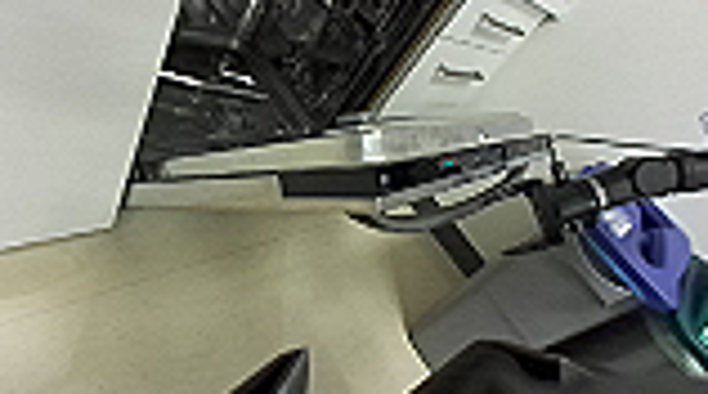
Between the spot at x=405, y=329 and the spot at x=100, y=73, which is further from where the shot was taken?
The spot at x=405, y=329 lies farther out.

Report the depth value at the spot at x=212, y=333. A rough figure will do.
Roughly 960 mm from the viewpoint.

Depth to the spot at x=203, y=248, please. A rough figure will do.
Around 1084 mm.

How far is the spot at x=481, y=47 from me, looking through this camera? A rough figure will do.
Its depth is about 1196 mm.

Check whether the spot at x=562, y=221 lies at a greater depth than the spot at x=396, y=185. Yes or no?
Yes.

